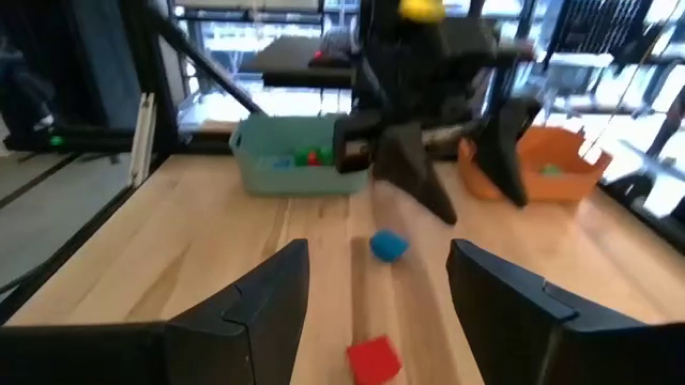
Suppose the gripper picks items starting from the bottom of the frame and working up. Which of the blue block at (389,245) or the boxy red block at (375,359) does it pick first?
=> the boxy red block
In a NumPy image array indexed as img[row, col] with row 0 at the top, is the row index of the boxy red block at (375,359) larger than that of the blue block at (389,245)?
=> yes
